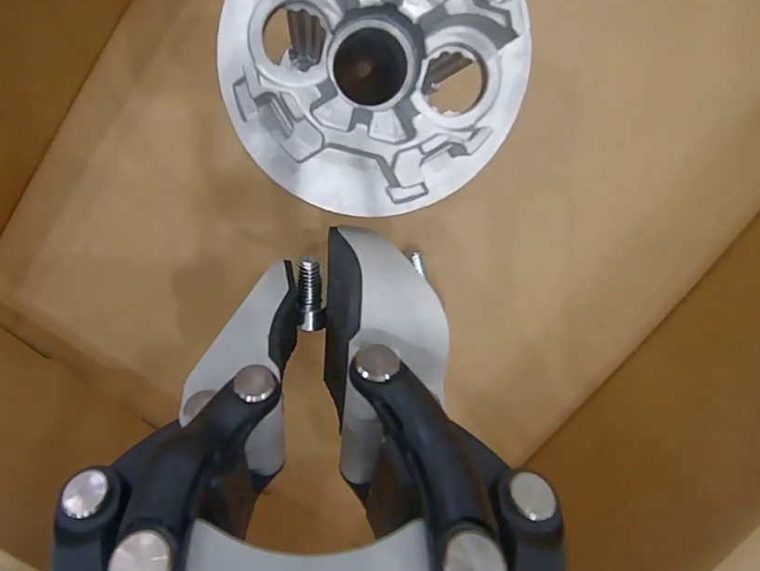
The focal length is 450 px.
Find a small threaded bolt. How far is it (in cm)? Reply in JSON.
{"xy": [310, 291], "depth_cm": 12.2}
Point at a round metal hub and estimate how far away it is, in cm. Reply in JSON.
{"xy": [373, 47], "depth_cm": 7.9}
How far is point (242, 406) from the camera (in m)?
0.082
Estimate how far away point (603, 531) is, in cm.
13.2
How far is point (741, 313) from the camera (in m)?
0.135
